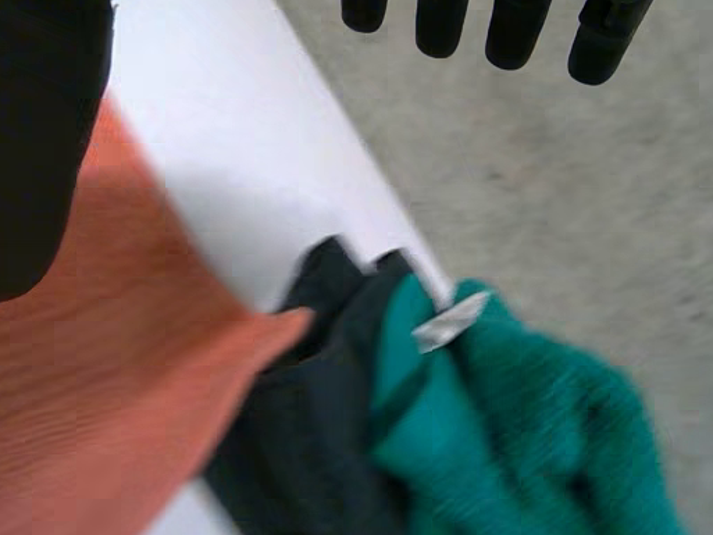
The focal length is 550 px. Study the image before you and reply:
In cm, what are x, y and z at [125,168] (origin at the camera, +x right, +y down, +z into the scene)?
(-10.9, -4.7, 25.4)

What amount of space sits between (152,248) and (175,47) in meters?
0.170

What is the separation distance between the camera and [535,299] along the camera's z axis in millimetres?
615

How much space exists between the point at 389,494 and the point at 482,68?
0.470m

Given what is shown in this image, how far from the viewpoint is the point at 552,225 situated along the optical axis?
58.4cm

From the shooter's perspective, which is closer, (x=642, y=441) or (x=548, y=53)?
(x=642, y=441)

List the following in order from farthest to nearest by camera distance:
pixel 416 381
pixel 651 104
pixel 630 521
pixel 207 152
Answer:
pixel 651 104
pixel 207 152
pixel 416 381
pixel 630 521

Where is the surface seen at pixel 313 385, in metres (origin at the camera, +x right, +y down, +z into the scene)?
(-0.015, 0.041, 0.190)

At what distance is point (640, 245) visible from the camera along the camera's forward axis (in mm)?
566

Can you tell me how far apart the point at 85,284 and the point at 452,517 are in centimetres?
15.7

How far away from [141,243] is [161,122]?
3.50 inches

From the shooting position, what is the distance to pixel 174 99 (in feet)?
1.041

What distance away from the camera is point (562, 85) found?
1.767ft

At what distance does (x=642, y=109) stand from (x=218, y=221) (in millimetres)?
436

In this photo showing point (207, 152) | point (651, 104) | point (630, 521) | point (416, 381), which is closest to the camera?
point (630, 521)

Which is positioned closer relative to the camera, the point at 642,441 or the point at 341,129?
the point at 642,441

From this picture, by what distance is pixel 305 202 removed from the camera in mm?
406

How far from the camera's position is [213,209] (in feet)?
0.984

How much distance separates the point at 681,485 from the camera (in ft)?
2.079

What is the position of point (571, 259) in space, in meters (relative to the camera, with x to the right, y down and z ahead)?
(0.229, -0.009, 0.589)

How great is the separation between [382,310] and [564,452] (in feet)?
0.377

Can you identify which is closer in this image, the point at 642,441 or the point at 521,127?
the point at 642,441

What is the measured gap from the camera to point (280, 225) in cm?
35.5
